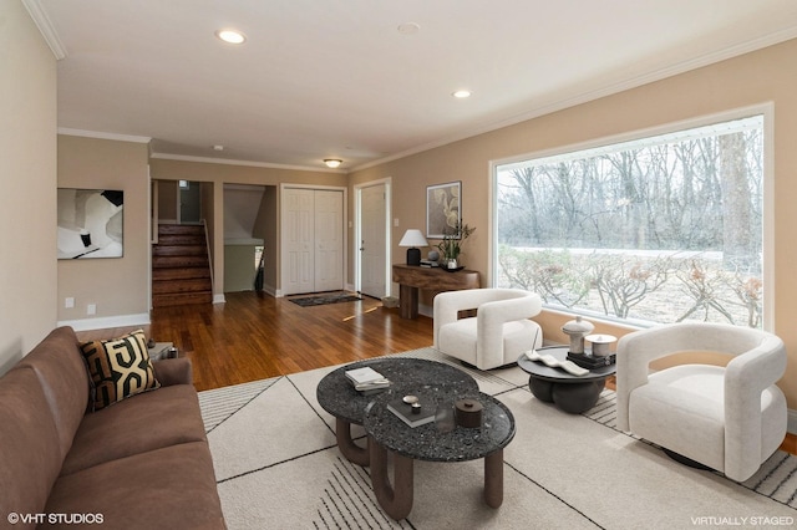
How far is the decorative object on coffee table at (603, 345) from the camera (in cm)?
277.1
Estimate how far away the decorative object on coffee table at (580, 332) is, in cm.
287.4
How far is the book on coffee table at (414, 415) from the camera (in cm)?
191.0
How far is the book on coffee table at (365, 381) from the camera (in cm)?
234.0
